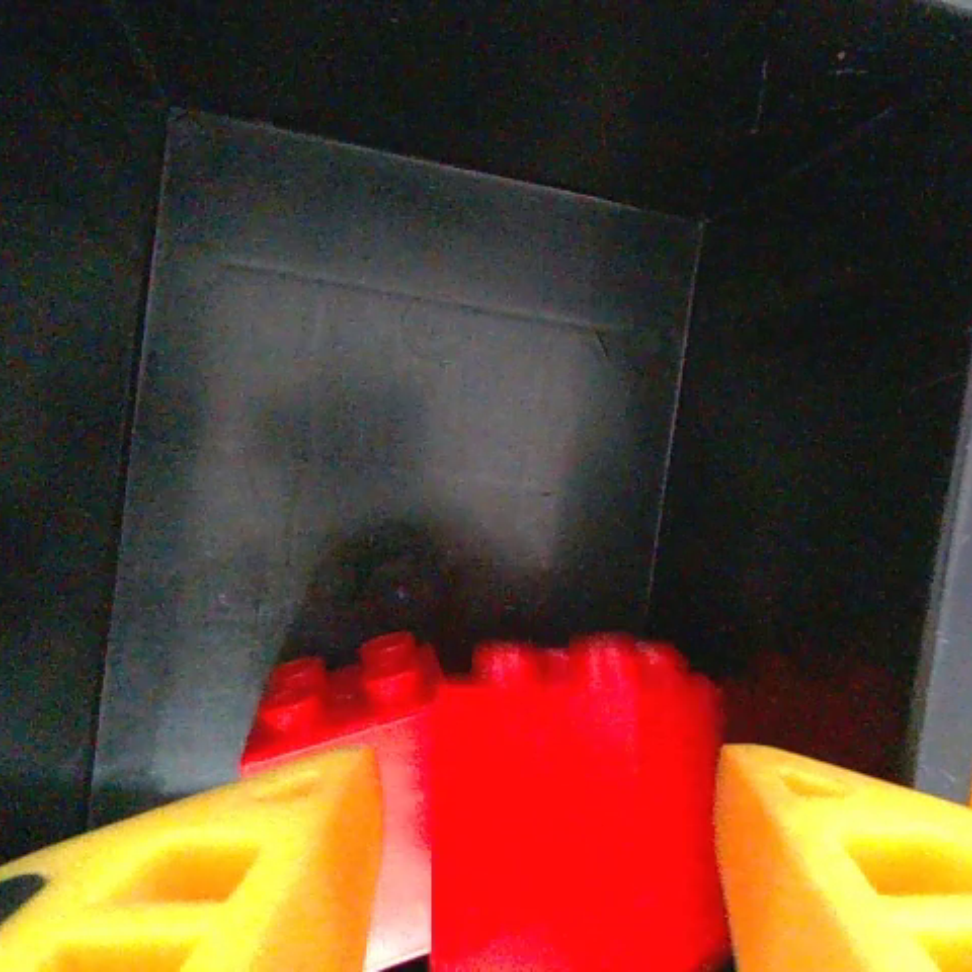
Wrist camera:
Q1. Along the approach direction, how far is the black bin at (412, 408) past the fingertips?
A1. ~6.9 cm.

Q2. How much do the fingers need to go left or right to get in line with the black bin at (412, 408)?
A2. 2.4 cm left.

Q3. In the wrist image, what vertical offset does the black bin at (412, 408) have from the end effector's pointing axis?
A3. 2.2 cm up.

